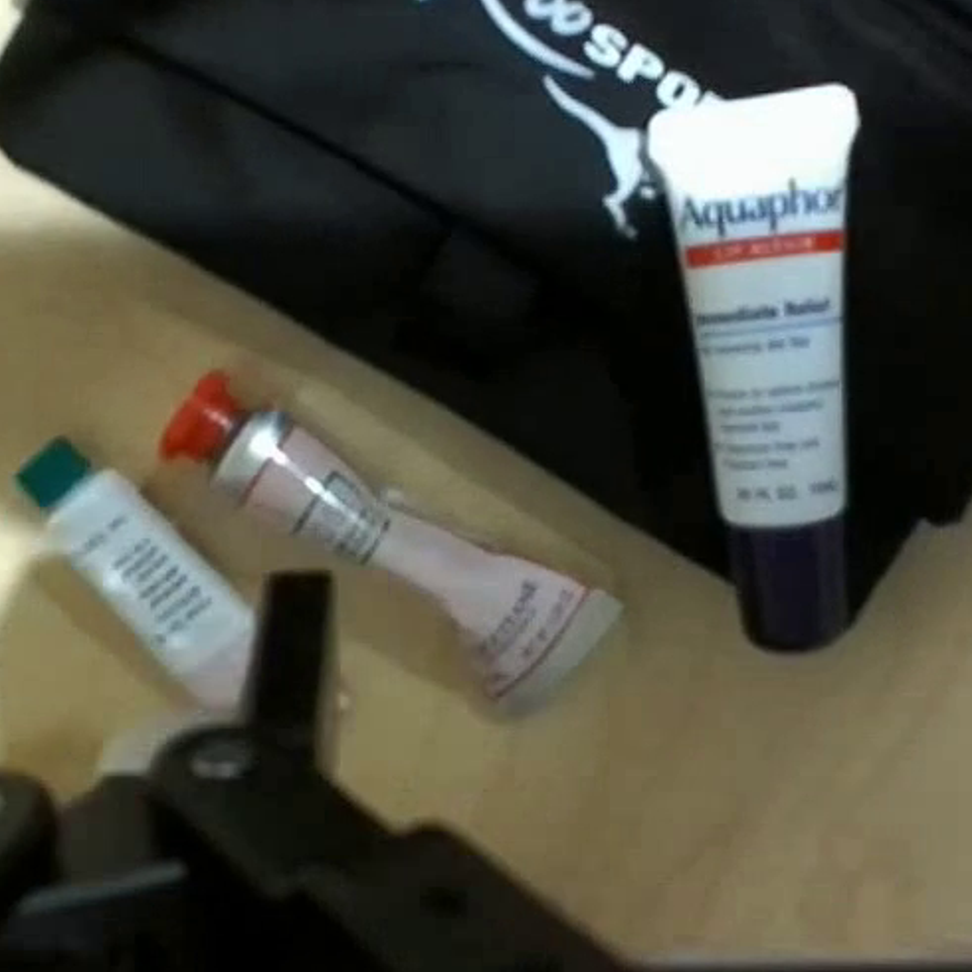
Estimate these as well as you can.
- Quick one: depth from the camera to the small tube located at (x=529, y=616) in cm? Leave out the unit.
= 25.3
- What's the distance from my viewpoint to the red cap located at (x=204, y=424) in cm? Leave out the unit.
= 24.7
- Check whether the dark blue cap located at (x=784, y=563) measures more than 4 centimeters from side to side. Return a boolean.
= False
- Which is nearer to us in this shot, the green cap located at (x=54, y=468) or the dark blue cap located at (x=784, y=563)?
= dark blue cap
